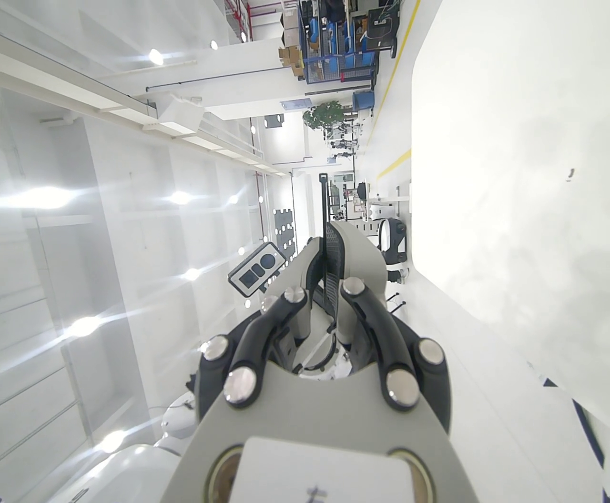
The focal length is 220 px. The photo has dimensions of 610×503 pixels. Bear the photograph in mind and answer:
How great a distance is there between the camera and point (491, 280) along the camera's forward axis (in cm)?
30.5

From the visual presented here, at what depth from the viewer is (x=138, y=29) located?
3663 mm

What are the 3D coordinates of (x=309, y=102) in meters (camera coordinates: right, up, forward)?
(-0.314, 2.933, 4.663)

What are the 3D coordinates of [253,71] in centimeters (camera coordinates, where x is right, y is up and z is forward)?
(-139.1, 325.1, 421.7)

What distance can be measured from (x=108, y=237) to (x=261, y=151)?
15.486 ft

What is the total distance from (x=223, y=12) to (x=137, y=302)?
22.172ft

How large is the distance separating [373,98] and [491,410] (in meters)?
5.173

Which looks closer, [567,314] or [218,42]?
[567,314]

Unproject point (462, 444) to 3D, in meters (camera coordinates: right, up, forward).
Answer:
(1.114, -1.671, 1.693)

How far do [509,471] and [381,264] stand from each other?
6.548 feet

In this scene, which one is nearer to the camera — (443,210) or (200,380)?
(200,380)

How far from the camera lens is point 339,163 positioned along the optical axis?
6621mm

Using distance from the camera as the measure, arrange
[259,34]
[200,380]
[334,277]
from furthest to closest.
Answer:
[259,34] → [334,277] → [200,380]

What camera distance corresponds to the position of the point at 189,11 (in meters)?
4.371

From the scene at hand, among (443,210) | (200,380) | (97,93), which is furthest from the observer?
(97,93)

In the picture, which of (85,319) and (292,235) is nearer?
(85,319)

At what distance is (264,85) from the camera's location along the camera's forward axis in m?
4.263

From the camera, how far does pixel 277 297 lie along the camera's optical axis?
88 mm

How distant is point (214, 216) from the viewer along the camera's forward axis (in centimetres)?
525.9

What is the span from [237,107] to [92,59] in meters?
2.120

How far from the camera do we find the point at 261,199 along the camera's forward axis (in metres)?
7.154

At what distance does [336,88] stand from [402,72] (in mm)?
1861

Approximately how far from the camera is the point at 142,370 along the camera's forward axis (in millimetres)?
3580
